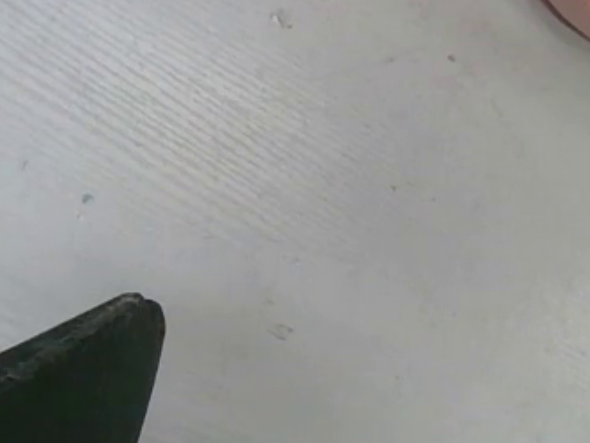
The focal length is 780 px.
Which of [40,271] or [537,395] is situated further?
[537,395]

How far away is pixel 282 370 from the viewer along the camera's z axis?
0.305 meters

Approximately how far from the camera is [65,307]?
288 millimetres

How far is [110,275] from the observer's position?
0.955 ft

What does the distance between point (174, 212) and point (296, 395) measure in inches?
3.34

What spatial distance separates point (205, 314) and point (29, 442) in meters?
0.192

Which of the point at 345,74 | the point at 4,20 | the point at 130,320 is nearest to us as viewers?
the point at 130,320

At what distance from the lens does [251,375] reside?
0.303 meters

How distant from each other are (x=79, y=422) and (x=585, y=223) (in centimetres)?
26.8

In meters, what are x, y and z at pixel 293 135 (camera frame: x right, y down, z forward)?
(0.000, -0.033, 0.304)

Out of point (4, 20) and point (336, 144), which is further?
point (336, 144)

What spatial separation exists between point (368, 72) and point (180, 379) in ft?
0.454

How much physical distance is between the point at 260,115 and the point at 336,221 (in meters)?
0.050

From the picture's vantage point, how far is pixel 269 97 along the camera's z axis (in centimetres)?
30.2

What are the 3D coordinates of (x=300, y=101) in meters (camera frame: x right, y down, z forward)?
(0.003, -0.046, 0.304)

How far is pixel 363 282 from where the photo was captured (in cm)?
31.1

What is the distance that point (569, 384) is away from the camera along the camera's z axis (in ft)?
1.092

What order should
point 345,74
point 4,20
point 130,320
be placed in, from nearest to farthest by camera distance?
point 130,320 → point 4,20 → point 345,74

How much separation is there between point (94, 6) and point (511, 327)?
20.7 cm

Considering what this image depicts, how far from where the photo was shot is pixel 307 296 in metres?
0.306

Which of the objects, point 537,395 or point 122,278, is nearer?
point 122,278

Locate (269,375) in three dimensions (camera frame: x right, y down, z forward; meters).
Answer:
(-0.009, 0.060, 0.304)

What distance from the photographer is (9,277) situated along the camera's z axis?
0.284 metres
